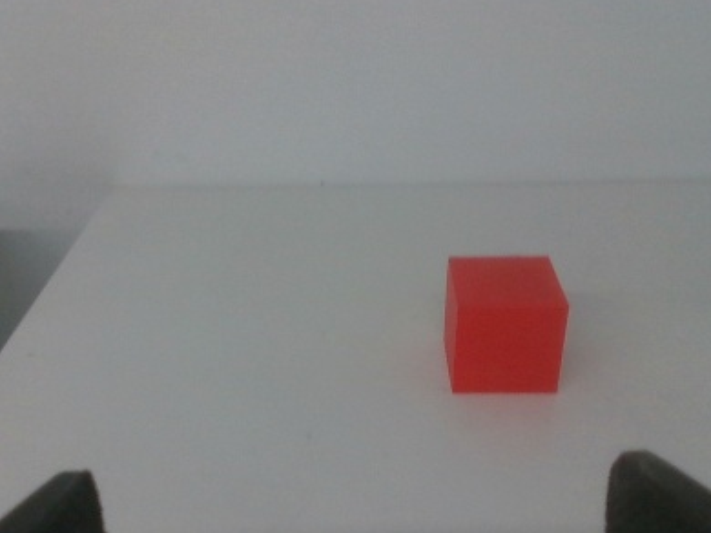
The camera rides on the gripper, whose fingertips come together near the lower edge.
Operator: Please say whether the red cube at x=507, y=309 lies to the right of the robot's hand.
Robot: yep
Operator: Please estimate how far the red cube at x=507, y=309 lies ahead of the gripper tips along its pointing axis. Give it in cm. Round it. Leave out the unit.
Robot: 26
